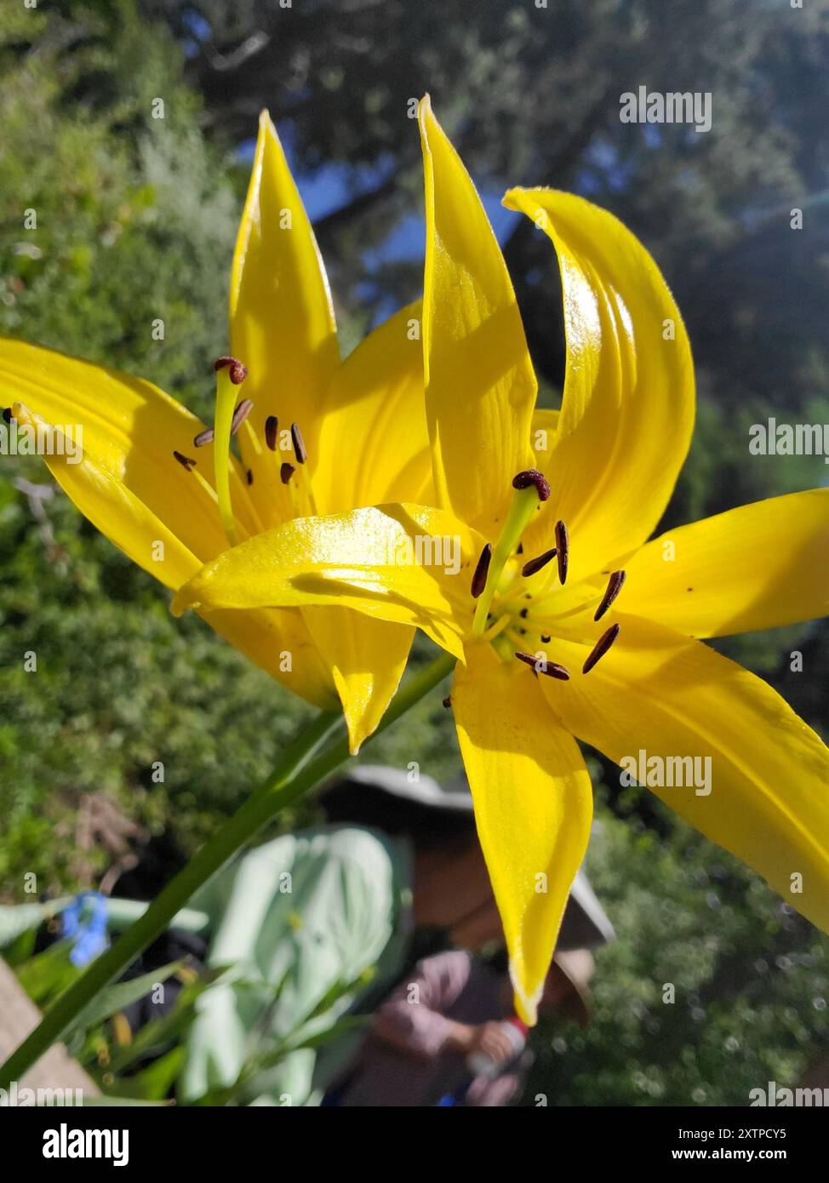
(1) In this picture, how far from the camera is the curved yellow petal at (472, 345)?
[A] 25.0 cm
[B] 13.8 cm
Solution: [A]
